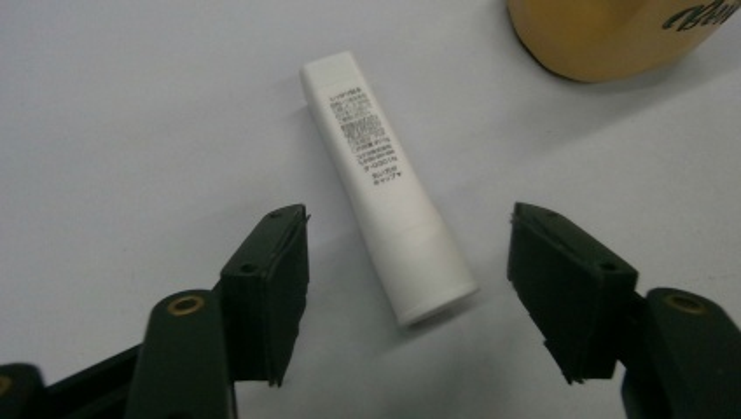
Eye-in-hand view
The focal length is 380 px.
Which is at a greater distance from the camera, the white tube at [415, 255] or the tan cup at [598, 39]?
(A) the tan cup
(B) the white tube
(A)
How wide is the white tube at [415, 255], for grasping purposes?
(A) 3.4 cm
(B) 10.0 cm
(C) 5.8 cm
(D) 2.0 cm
(D)
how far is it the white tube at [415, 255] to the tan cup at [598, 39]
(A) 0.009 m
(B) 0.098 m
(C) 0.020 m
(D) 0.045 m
(B)
